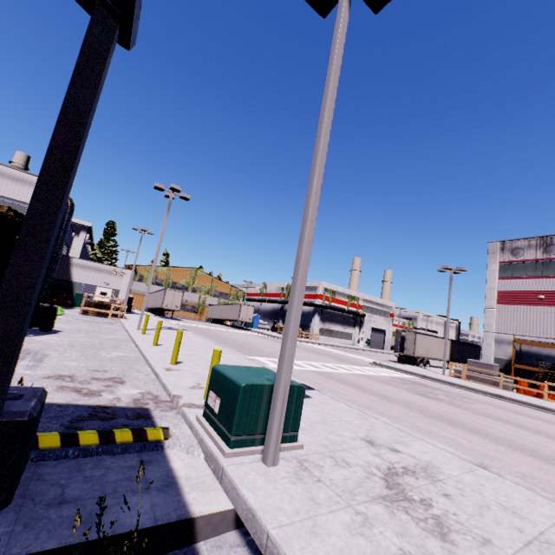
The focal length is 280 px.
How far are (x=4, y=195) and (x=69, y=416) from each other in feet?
81.2

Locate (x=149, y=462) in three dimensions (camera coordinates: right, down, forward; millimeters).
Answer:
(-1894, 2742, 4109)

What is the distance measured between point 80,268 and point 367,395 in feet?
103

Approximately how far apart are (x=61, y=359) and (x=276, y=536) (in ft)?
28.5

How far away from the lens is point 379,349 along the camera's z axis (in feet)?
191

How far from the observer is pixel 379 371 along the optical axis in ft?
69.7

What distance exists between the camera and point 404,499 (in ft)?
12.8

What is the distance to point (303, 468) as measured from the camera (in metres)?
4.24

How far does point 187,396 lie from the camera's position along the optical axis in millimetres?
6641

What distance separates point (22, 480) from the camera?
329 centimetres

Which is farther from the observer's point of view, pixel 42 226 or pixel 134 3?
pixel 134 3

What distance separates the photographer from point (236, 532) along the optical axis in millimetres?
3422

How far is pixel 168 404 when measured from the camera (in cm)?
632

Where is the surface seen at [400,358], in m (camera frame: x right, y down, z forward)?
(14.98, 9.90, 33.88)

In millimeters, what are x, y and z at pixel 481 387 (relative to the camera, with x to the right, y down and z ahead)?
(15075, 8098, 20484)

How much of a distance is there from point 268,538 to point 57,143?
4.68 meters

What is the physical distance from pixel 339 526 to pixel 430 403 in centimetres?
1145

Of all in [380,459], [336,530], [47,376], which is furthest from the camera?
[47,376]

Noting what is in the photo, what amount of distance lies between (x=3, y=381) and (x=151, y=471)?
2.31 metres

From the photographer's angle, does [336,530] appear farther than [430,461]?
No

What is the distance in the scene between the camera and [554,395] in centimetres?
2025

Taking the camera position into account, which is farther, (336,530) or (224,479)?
(224,479)

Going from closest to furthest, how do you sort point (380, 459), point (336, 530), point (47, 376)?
point (336, 530) → point (380, 459) → point (47, 376)
